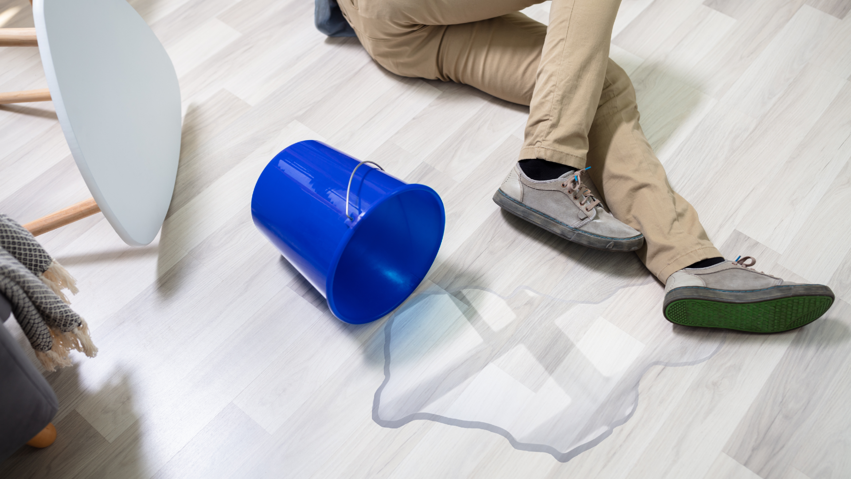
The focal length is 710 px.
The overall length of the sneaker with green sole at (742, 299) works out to 0.29 m.
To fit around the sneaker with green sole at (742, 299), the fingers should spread 0.13 m.
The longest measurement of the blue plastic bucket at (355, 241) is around 0.34 m.
